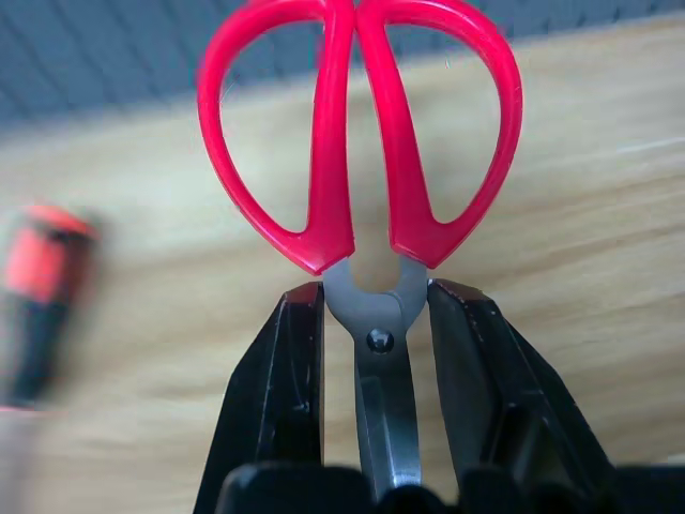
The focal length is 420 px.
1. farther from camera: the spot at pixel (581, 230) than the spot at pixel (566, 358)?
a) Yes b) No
a)
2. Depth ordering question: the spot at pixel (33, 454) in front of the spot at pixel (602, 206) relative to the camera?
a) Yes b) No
a)
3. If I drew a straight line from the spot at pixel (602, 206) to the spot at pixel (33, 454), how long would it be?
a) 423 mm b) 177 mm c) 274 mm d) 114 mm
c)
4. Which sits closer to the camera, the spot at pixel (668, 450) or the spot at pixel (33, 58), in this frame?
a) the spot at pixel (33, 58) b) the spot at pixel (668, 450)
b)
